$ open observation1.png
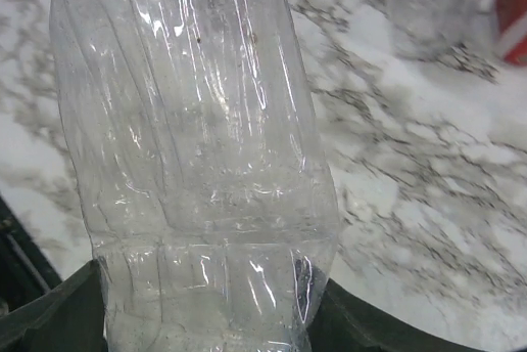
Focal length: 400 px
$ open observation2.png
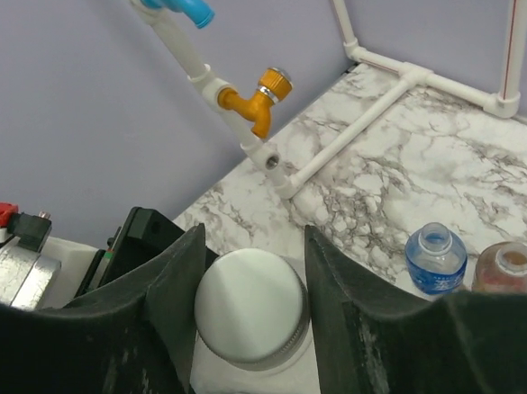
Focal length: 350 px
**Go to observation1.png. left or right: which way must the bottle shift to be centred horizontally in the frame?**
left

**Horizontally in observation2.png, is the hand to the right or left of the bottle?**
left

